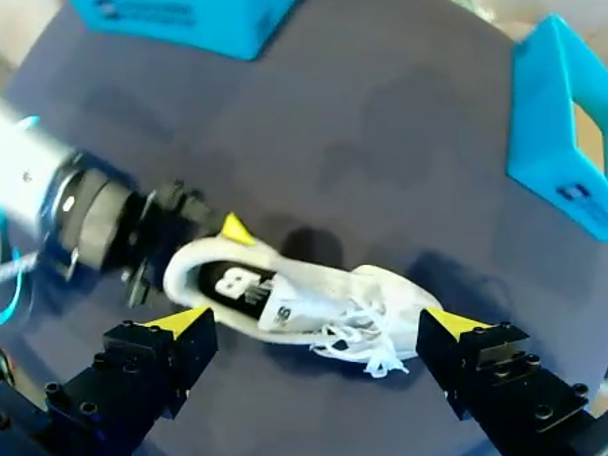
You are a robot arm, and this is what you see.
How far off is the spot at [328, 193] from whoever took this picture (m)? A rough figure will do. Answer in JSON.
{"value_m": 0.33}
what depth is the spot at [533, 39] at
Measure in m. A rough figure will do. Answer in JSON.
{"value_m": 0.29}
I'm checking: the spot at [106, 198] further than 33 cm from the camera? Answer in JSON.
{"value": false}
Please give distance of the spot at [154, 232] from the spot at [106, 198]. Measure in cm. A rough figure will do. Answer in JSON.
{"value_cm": 8}
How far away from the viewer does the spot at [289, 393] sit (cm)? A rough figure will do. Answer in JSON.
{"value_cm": 31}
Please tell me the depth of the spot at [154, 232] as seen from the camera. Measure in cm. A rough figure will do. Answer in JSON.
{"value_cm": 24}
